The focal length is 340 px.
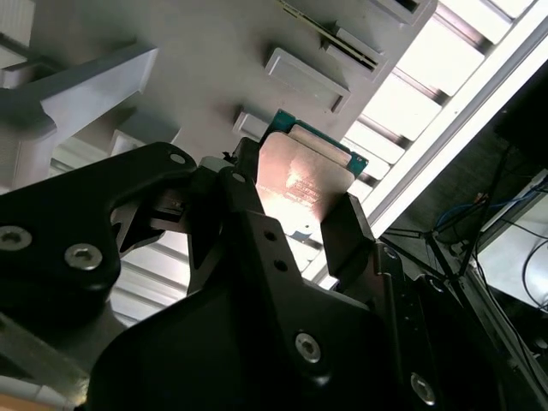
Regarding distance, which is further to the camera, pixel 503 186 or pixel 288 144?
pixel 503 186

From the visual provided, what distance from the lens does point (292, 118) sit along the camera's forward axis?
0.445ft

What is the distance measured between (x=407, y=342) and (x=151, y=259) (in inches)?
11.82

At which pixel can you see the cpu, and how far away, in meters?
(304,175), 0.145 meters

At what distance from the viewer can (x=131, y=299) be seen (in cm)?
36.8

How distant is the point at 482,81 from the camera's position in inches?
9.21

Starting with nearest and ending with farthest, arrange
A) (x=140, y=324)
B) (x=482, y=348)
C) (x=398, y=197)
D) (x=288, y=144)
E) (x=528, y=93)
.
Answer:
(x=140, y=324)
(x=482, y=348)
(x=288, y=144)
(x=398, y=197)
(x=528, y=93)

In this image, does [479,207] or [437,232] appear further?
[437,232]

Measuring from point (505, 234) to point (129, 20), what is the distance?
131.8cm

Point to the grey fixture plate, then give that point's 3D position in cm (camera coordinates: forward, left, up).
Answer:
(215, 59), at (22.6, 3.8, 9.6)

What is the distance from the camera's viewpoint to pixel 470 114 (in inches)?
9.72

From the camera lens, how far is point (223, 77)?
23.2 cm

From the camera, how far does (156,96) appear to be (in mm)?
241

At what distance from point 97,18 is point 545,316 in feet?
6.367

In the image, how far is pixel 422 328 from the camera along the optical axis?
0.083m

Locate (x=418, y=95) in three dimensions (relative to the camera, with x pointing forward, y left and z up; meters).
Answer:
(0.240, -0.104, 0.077)

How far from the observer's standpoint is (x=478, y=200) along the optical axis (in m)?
1.227

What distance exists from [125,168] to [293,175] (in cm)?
7.2

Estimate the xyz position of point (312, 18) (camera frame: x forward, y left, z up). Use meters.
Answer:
(0.210, -0.025, 0.115)
